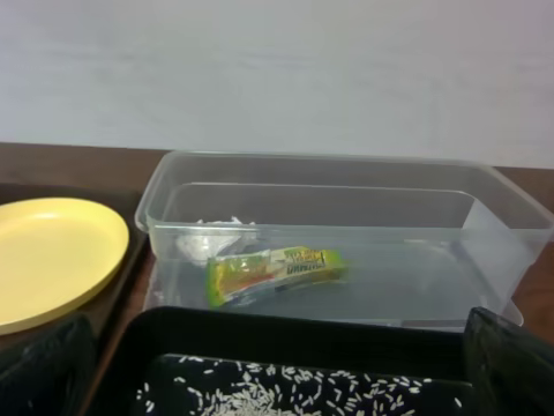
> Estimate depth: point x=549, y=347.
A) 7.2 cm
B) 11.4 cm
A
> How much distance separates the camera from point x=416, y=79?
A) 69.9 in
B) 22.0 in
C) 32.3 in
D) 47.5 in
B
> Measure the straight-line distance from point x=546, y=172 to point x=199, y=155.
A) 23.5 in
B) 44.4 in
A
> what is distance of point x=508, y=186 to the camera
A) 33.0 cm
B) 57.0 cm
A
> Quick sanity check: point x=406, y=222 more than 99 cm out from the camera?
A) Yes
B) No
B
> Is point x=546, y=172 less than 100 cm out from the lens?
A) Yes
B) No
A
